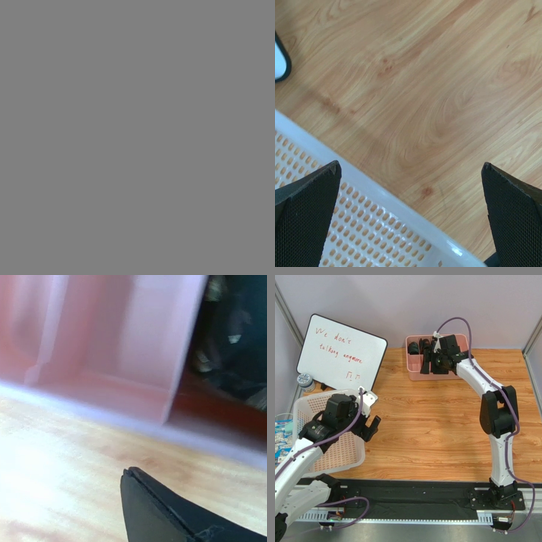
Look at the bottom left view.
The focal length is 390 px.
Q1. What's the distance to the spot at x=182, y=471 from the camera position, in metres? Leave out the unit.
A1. 0.242

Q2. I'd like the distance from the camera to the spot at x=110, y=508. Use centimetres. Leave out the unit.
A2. 25.0

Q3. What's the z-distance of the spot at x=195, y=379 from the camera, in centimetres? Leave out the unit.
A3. 23.3

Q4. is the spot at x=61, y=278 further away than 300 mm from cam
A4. no

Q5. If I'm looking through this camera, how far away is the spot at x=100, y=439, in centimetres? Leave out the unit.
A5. 24.8

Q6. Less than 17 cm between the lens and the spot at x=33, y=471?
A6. no

